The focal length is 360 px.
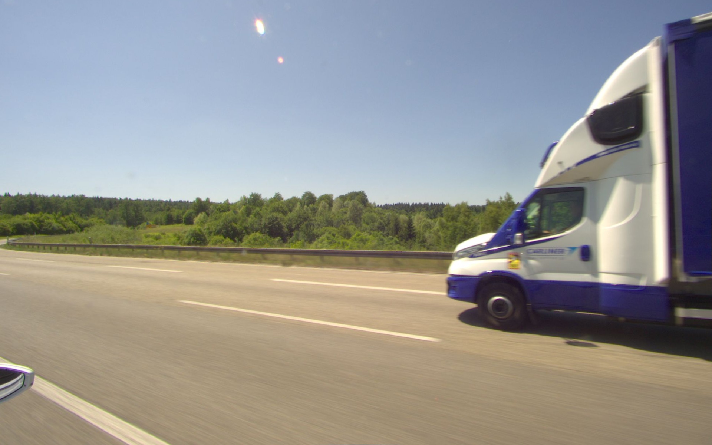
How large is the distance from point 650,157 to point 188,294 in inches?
367

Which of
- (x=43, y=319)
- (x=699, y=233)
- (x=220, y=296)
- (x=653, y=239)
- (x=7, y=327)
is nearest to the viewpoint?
(x=699, y=233)

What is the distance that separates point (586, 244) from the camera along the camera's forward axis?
198 inches

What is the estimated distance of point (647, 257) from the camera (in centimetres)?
465

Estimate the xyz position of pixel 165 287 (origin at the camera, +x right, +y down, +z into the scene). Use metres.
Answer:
(-5.40, 1.59, 10.30)

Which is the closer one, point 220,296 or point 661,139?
point 661,139

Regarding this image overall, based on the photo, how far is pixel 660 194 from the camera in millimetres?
4654

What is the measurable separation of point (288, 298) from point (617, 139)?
681 cm

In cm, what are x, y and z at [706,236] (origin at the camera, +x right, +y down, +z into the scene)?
(413, 8, 429)

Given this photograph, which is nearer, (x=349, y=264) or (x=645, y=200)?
(x=645, y=200)

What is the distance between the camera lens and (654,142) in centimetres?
457

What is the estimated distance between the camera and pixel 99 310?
716 cm

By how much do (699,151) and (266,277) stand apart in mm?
11423

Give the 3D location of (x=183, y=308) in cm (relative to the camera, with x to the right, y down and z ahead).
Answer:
(-351, 155, 739)

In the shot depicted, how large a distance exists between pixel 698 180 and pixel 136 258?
25993mm

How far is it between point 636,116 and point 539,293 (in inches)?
100

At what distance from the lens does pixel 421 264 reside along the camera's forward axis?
15.3 metres

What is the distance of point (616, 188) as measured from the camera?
4.92 metres

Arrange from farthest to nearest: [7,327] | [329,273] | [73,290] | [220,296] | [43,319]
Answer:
[329,273], [73,290], [220,296], [43,319], [7,327]

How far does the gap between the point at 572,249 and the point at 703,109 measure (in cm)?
211

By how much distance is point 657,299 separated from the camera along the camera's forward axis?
4.61 meters

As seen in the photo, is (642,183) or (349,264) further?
(349,264)

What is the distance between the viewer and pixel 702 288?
431cm
